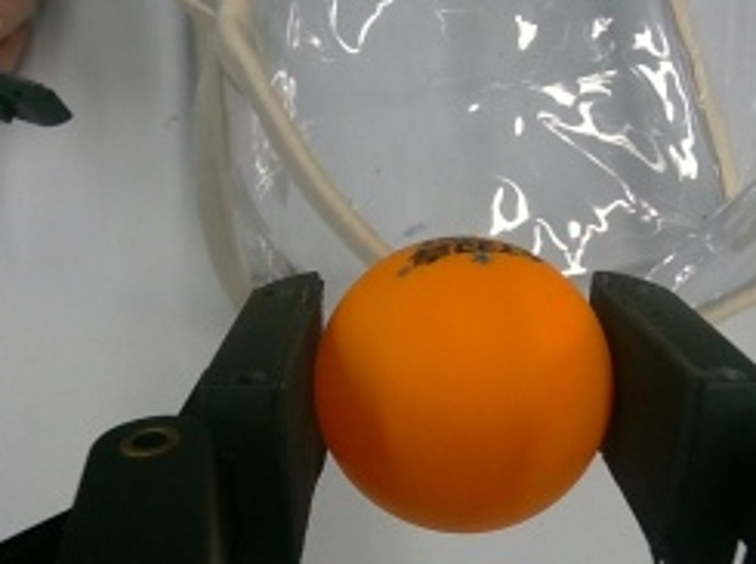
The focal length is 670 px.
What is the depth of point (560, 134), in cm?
33.6
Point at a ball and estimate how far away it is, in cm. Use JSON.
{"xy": [461, 362], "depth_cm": 8.7}
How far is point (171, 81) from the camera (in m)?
0.35
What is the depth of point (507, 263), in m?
0.10
